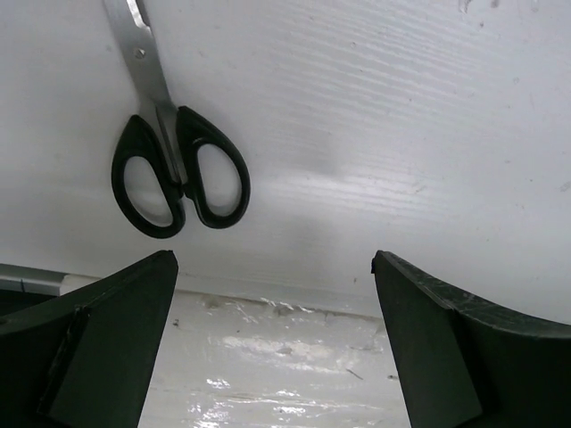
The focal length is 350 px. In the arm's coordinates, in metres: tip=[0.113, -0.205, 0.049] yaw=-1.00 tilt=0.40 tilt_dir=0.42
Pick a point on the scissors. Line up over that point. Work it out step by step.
Scissors: at (147, 137)
Spot straight below the gripper: (271, 211)
Offset right in the picture ≈ -0.056 m
Offset up in the picture ≈ 0.043 m
Picture right, in the arm's axes = (cos(yaw), sin(yaw)) = (cos(-1.00), sin(-1.00)) = (0.540, -0.841)
Picture up, in the arm's axes = (-sin(yaw), cos(yaw)) = (0.841, 0.540)
Move = offset right × picture right + offset up × picture up = -0.056 × (0.540, -0.841) + 0.043 × (0.841, 0.540) = (0.006, 0.070) m
Goal = tip + move = (0.113, -0.205) + (0.006, 0.070) = (0.119, -0.135) m
Distance to move = √(0.006² + 0.070²) = 0.070 m
Already lined up (within 0.02 m)? 0.070 ≥ 0.02, so no
